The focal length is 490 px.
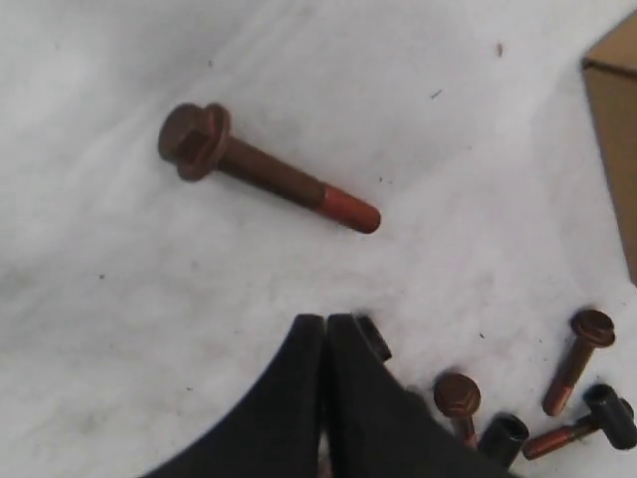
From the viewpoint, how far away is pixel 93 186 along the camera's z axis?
0.124m

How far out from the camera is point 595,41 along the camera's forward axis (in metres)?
0.165

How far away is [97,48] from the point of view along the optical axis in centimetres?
10.9

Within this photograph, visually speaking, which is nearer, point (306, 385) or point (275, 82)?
point (306, 385)

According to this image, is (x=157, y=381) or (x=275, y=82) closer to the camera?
(x=275, y=82)

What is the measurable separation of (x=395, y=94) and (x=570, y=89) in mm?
70

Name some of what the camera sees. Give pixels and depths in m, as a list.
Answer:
- lone bolt (264, 169): 0.129 m

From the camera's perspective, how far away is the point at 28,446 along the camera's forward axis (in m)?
0.157

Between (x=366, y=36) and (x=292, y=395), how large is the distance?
9.5cm

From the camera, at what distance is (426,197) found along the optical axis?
17.0cm

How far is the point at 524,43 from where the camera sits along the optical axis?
0.506 feet

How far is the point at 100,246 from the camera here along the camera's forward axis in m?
0.132

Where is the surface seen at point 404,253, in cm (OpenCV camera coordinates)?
(3.1, 1.3, 18.0)

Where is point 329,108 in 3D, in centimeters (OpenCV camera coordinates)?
(0.3, -3.1, 13.9)

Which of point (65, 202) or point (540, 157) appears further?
point (540, 157)

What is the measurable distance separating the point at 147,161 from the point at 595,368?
278mm

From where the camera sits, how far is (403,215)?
0.559ft

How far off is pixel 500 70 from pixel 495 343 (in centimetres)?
13.3
